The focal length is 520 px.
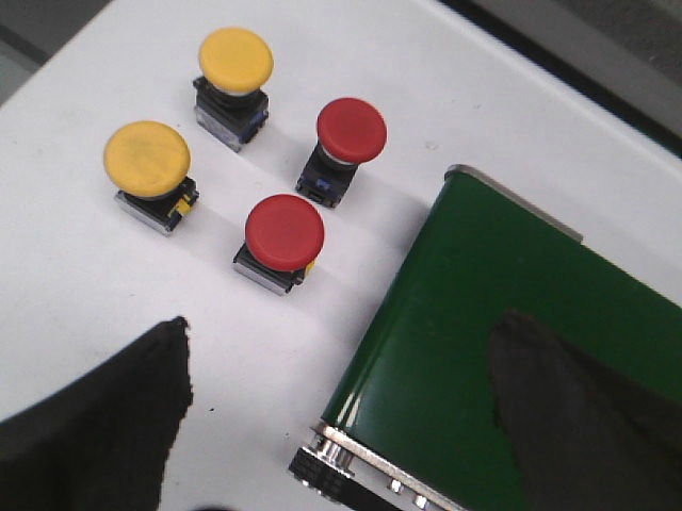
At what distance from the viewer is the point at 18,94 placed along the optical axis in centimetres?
31.2

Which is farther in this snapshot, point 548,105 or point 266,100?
point 548,105

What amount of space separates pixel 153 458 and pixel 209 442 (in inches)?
7.98

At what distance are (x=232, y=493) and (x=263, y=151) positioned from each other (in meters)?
0.199

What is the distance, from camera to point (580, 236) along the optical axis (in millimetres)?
291

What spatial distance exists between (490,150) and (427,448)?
0.726ft

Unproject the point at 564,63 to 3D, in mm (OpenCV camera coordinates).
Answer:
(174, -132, 412)

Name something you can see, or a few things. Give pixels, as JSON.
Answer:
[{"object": "green belt", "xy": [512, 309]}]

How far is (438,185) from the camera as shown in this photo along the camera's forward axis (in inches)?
14.15

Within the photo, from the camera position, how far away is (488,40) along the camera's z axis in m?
0.408

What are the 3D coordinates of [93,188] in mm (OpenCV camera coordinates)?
(-144, -25, 305)

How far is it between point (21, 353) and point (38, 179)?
0.097 meters

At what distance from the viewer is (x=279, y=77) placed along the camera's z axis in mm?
356

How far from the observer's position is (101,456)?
0.077m

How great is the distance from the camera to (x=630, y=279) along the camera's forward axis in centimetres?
29.0

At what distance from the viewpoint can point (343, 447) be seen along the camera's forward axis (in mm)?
228

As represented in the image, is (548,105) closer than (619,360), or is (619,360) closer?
(619,360)

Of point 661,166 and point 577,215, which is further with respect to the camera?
point 661,166
